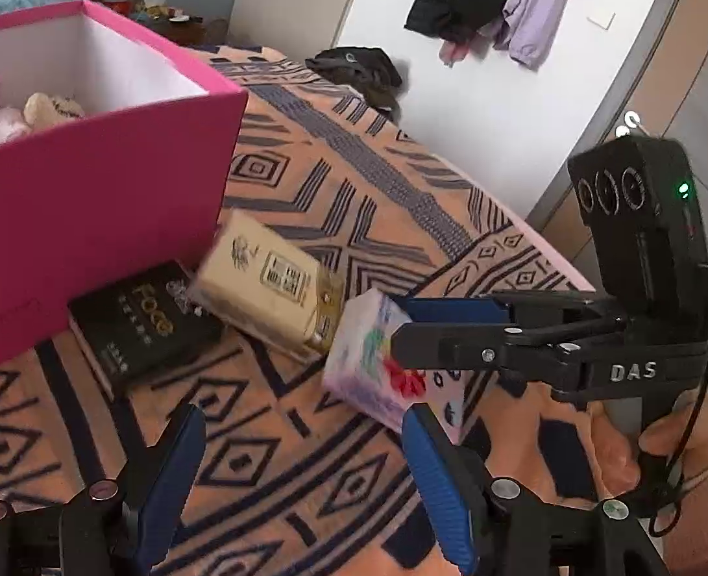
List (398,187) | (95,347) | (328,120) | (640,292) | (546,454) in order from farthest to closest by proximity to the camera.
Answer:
1. (328,120)
2. (398,187)
3. (546,454)
4. (640,292)
5. (95,347)

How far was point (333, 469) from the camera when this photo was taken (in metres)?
0.169

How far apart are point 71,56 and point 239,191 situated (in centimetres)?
20.0

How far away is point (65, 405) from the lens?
133 mm

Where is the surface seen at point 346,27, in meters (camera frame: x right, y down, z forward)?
(0.002, -1.191, 1.549)

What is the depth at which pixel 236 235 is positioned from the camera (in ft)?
0.609

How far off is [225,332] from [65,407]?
0.290ft

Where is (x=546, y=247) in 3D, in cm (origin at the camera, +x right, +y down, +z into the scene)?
(24.8, -5.3, 46.9)

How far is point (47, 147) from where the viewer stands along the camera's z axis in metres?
0.093

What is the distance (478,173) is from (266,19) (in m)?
1.407

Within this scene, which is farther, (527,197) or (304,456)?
(527,197)

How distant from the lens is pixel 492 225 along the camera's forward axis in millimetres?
398

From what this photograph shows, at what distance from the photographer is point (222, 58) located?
0.469 metres

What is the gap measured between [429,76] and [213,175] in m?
1.538

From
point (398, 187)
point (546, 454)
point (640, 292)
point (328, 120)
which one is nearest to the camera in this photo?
point (640, 292)

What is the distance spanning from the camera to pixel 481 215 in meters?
0.401

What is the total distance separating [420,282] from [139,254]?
0.621ft

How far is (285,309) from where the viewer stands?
0.182 meters

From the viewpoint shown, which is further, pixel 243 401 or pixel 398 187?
pixel 398 187

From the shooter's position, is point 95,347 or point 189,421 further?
point 95,347

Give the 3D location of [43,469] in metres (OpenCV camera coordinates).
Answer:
(-0.123, 0.073, 0.112)

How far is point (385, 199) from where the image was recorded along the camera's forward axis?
341 millimetres

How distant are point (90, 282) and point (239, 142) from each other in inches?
8.17
